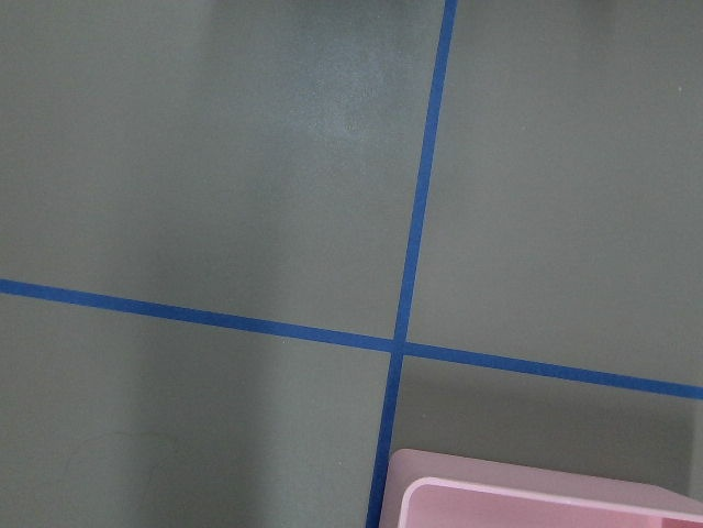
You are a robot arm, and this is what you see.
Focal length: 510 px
From this vantage point, how far off is the spot at (600, 497)? A rough figure will do.
31 centimeters.
From the camera, how far is the spot at (127, 61)? A rough figure will do.
40 centimeters.
distance camera the spot at (153, 241)
A rough figure will do.
39 centimeters.
